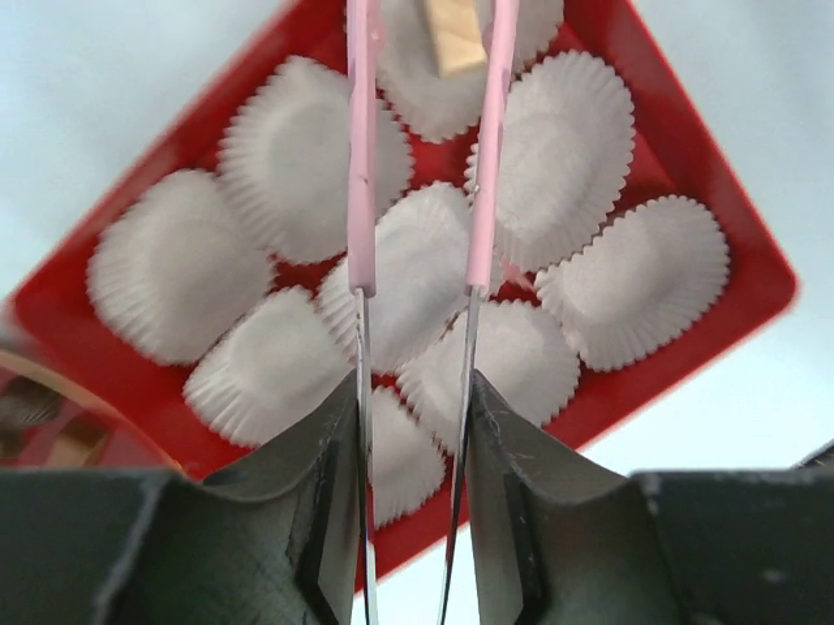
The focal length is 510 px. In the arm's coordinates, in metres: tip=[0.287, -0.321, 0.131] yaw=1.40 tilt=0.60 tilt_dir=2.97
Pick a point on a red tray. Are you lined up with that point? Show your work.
Red tray: pixel (679, 159)
Going straight down, the gripper lands at: (417, 294)
Offset right in the picture ≈ 0.107 m
Offset up in the picture ≈ 0.062 m
Picture right, in the arm's axes = (cos(yaw), sin(yaw)) = (cos(1.40), sin(1.40)) = (0.170, 0.985)
Picture up, in the arm's axes = (-sin(yaw), cos(yaw)) = (-0.985, 0.170)
Move = offset right × picture right + offset up × picture up = 0.107 × (0.170, 0.985) + 0.062 × (-0.985, 0.170) = (-0.043, 0.116) m
New position = tip + move = (0.287, -0.321) + (-0.043, 0.116) = (0.244, -0.205) m
Length of the move = √((-0.043)² + 0.116²) = 0.124 m
Lined up (within 0.02 m)? 0.124 ≥ 0.02, so no
